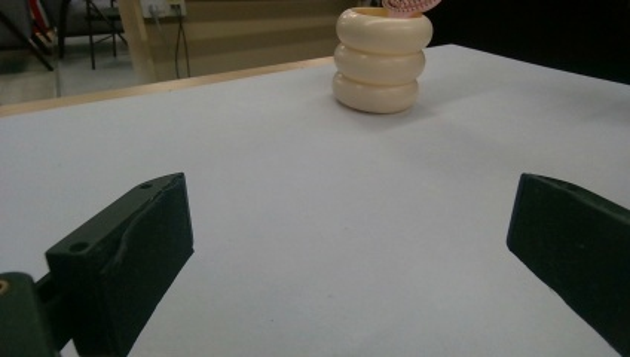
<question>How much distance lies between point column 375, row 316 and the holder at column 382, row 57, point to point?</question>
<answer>260 mm</answer>
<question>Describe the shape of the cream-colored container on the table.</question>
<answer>It is round and looks like three thick rings stacked on top of each other.</answer>
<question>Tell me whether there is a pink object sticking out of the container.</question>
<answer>Yes, part of a pink object can be seen at the top of the container.</answer>
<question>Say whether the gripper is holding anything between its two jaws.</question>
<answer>No, nothing is held.</answer>
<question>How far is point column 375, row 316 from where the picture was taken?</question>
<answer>159 mm</answer>
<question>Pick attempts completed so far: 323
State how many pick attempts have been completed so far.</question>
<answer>323 pick attempts</answer>
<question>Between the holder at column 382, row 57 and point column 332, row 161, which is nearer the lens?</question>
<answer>point column 332, row 161</answer>
